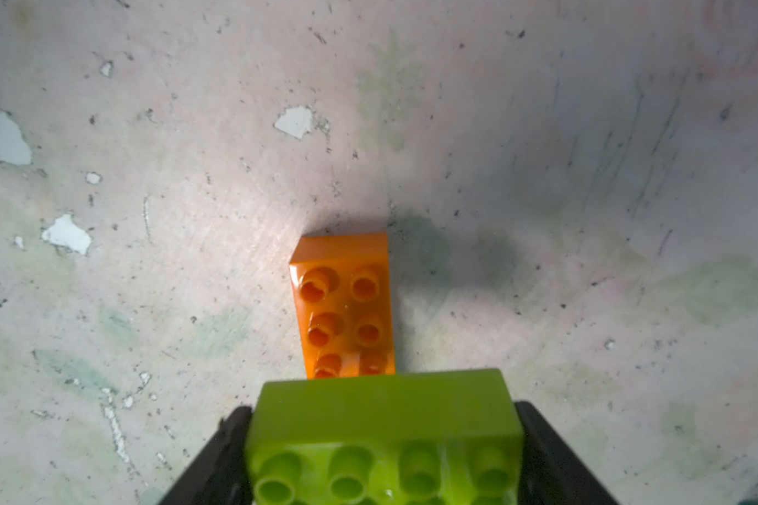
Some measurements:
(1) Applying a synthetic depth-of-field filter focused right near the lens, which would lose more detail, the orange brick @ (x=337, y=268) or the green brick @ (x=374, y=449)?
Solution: the orange brick
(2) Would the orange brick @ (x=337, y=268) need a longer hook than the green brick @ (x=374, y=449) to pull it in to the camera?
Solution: yes
